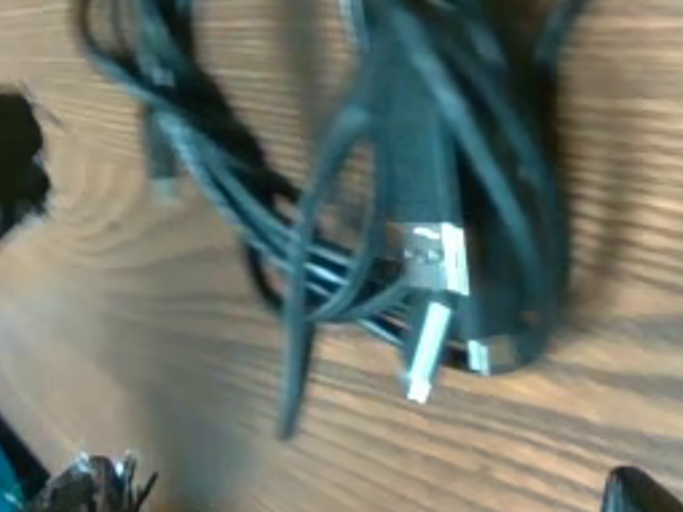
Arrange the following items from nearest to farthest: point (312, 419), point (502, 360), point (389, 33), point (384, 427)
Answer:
point (389, 33), point (502, 360), point (384, 427), point (312, 419)

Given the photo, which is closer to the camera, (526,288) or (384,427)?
(526,288)

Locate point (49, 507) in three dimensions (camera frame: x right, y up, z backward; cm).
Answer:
(-2.6, -2.2, -8.1)

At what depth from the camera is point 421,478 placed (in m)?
0.230

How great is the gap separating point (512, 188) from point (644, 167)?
0.072ft

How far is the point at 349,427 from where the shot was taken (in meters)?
0.255

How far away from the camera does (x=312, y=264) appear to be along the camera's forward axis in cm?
19.5

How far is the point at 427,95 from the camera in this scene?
146 millimetres

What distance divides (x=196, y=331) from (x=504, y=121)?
0.682ft

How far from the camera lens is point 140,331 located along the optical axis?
382 mm

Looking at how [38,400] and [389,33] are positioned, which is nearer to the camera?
[389,33]

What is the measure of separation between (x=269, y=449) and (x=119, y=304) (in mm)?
124

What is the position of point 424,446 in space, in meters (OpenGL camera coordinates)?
(0.021, -0.048, -0.225)

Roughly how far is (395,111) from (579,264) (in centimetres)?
4.5

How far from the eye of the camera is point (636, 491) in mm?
85

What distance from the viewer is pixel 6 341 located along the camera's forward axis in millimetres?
633

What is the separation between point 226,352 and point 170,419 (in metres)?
0.088

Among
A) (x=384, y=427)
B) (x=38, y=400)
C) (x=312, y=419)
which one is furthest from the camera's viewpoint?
(x=38, y=400)

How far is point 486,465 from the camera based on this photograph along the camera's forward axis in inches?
8.10

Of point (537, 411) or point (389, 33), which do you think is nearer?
point (389, 33)

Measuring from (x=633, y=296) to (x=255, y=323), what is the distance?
0.507 ft

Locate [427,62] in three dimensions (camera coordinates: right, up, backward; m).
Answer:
(0.014, 0.032, -0.143)

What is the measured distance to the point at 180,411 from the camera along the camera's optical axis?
1.214 ft
